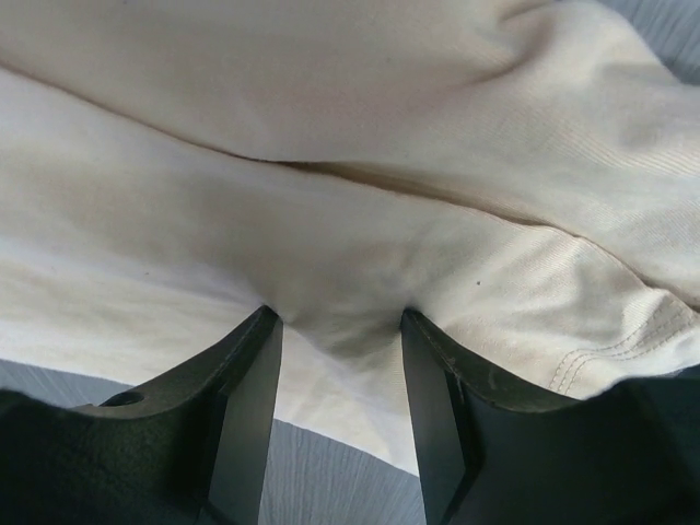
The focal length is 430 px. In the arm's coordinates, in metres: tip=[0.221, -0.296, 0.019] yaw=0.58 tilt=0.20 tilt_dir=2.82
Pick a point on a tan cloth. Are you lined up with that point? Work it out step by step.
Tan cloth: pixel (489, 172)
Where the gripper would land: (341, 317)
Error right in the picture ≈ 0.038 m
Error up in the picture ≈ 0.059 m
Picture right, in the arm's axes = (cos(yaw), sin(yaw)) = (cos(0.58), sin(0.58)) = (0.836, 0.548)
Picture up, in the arm's axes = (-sin(yaw), cos(yaw)) = (-0.548, 0.836)
Move = error right · picture right + error up · picture up = 0.038 · (0.836, 0.548) + 0.059 · (-0.548, 0.836) = (-0.001, 0.070) m
New position = tip + move = (0.221, -0.296) + (-0.001, 0.070) = (0.220, -0.226) m
Length of the move = √((-0.001)² + 0.070²) = 0.070 m
Lined up (within 0.02 m)? 0.070 ≥ 0.02, so no
